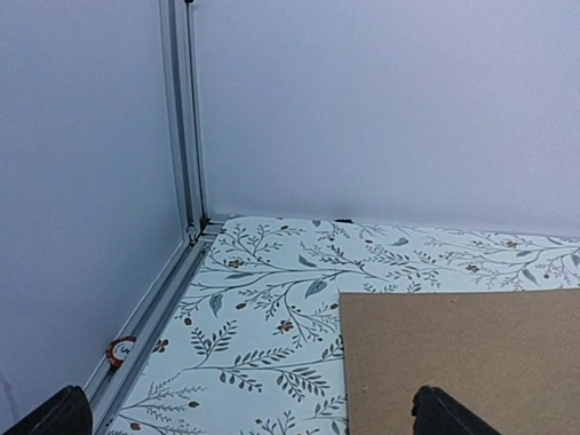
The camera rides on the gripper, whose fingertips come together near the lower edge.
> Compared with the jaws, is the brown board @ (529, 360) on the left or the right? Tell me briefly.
That's right.
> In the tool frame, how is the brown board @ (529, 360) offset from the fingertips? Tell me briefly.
You'd move 23.2cm to the right, 12.8cm down and 11.5cm forward.
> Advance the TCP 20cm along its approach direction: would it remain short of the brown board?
No
